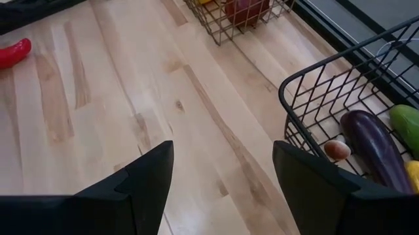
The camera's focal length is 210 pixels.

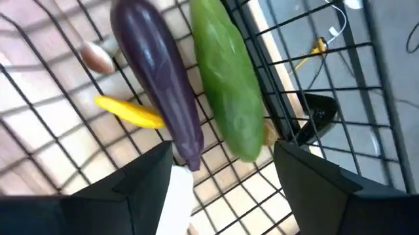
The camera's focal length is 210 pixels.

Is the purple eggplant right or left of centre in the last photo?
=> left
